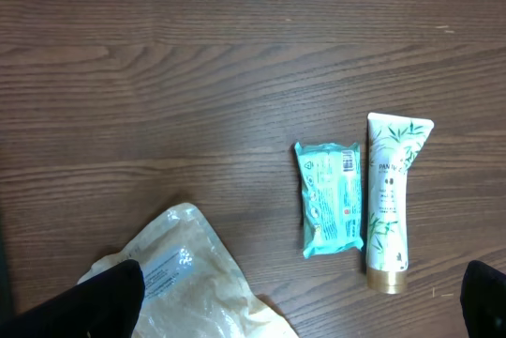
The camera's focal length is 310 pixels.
If someone looks at this photo as it is, which side, left or right, should they search for the tube? Answer in JSON.
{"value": "right"}

To get the tube out of the picture by the shortest sideways route, do I slide it right or left? Answer in JSON.
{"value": "right"}

